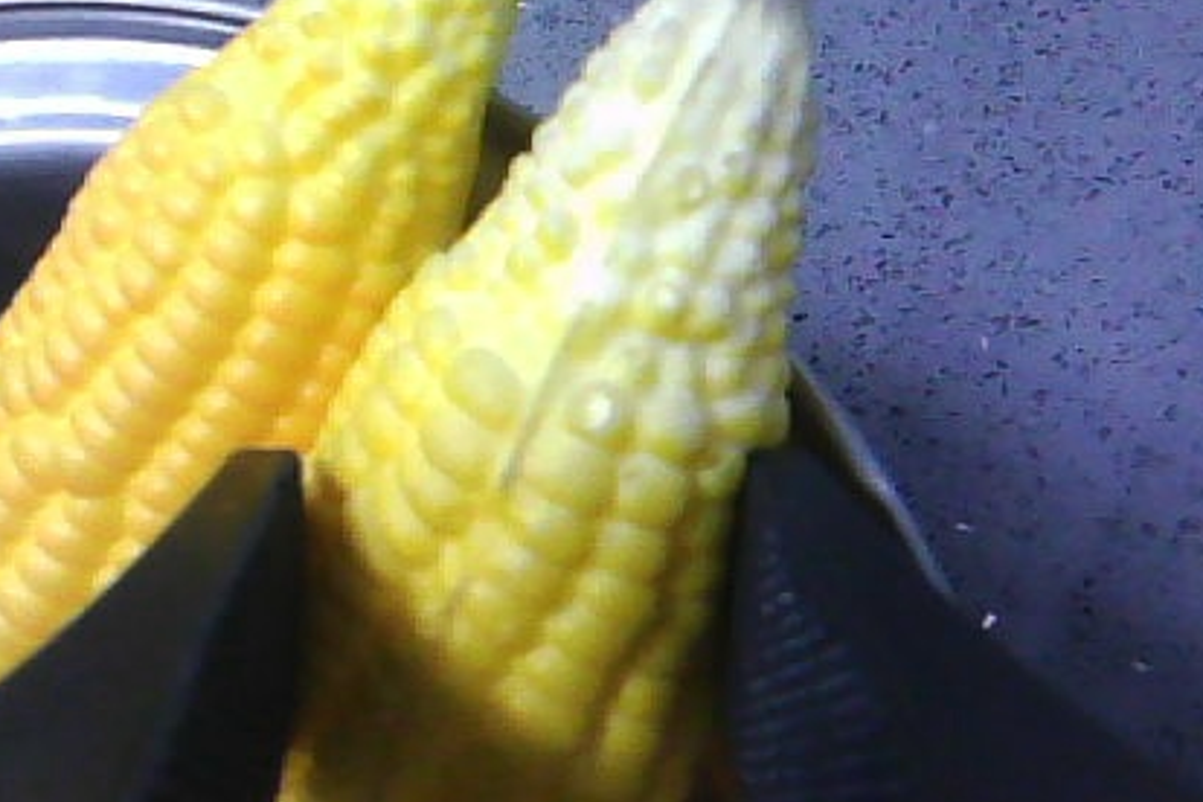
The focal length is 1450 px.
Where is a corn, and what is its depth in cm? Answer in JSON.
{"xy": [547, 416], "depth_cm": 10.7}
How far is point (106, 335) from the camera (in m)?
0.140
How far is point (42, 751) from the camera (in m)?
0.074
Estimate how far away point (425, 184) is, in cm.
13.4
